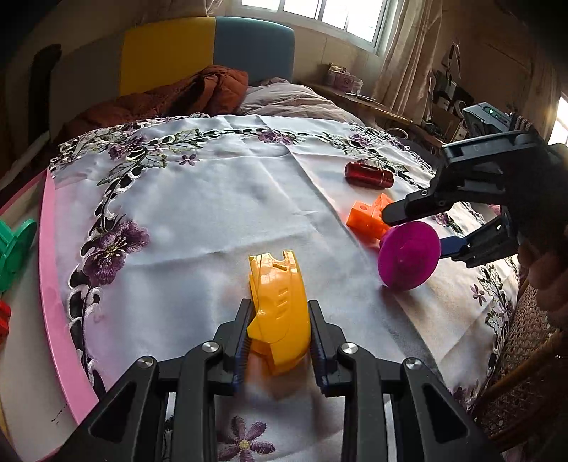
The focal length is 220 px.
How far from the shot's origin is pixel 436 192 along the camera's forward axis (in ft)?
0.359

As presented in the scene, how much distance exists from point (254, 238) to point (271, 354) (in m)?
0.092

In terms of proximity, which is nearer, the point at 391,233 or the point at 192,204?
the point at 391,233

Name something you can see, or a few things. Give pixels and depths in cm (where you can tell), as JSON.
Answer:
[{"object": "embroidered white cloth", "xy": [199, 213], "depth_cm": 16.7}, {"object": "wicker chair", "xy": [525, 355]}, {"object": "green toy", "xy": [15, 245]}]

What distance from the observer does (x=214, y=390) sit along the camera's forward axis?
0.062 meters

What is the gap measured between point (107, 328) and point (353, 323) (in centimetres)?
15.1

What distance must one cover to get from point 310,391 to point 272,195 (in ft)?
0.540

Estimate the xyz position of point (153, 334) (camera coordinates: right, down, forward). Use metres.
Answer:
(-0.069, 0.047, 0.098)

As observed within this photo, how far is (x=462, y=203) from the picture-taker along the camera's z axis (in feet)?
1.090

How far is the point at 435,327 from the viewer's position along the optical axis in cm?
13.1

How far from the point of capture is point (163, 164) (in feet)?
0.689

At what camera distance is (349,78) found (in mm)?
973

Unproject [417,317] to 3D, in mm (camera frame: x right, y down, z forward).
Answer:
(104, 53, 135)

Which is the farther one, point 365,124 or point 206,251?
point 365,124

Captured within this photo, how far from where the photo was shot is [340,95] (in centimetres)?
80.8

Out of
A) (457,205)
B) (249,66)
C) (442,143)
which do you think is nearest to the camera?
(457,205)

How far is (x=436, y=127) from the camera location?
47.26 inches

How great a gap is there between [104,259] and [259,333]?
0.124 m
